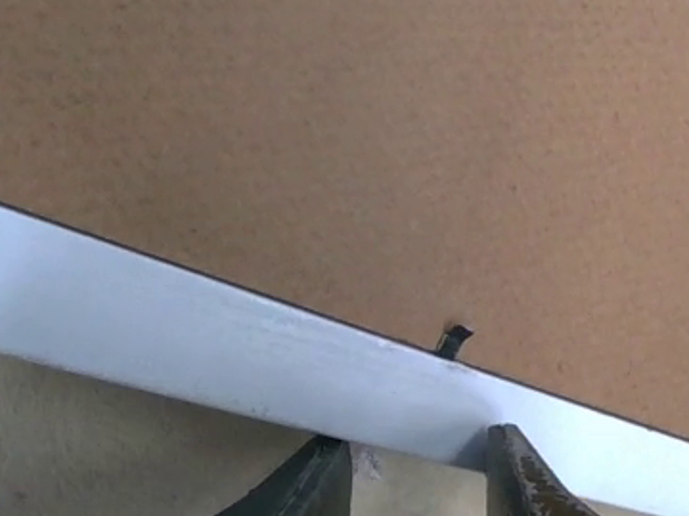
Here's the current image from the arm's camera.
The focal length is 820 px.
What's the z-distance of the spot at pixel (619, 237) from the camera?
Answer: ~6.7 inches
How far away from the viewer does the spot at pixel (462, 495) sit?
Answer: ~7.0 inches
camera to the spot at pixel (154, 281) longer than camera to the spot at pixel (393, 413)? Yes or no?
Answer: no
